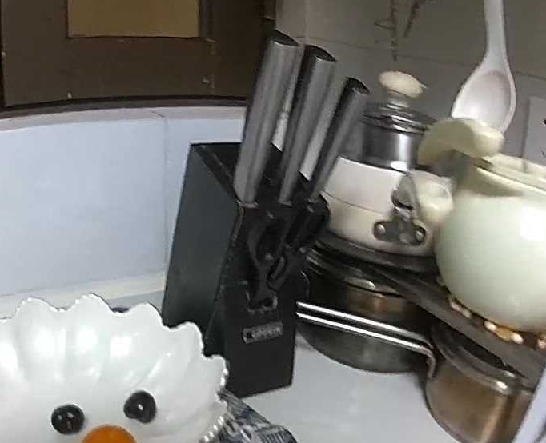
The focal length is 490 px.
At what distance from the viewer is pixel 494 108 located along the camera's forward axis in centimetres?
45.6

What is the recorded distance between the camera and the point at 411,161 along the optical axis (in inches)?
19.82

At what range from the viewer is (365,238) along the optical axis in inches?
20.28

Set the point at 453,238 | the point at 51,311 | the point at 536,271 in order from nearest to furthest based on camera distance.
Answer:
the point at 536,271, the point at 453,238, the point at 51,311

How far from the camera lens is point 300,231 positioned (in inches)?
15.93

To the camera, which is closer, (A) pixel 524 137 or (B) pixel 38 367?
(B) pixel 38 367

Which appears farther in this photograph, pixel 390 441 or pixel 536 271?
pixel 390 441

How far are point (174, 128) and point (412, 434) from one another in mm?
412

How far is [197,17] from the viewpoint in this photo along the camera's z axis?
2.049ft

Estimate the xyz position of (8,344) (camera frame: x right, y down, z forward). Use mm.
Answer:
(-262, 116, 430)

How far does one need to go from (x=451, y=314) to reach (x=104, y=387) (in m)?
0.332

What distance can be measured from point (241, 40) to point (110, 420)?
503mm

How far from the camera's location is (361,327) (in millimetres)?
494

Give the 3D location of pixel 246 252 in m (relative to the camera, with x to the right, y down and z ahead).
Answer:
(-0.022, 0.026, 0.417)

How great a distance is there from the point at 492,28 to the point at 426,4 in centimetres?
9.9

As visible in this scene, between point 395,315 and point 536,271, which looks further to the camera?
point 395,315

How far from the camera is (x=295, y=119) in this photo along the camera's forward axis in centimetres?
36.9

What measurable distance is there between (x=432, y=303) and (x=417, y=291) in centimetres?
2.4

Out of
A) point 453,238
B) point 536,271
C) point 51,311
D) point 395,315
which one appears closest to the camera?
point 536,271

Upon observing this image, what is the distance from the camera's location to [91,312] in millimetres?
476

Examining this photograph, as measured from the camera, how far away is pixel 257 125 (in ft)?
1.158

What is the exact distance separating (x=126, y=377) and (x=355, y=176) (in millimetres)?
312

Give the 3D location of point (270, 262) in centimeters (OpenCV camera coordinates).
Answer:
(-0.2, 3.4, 41.5)
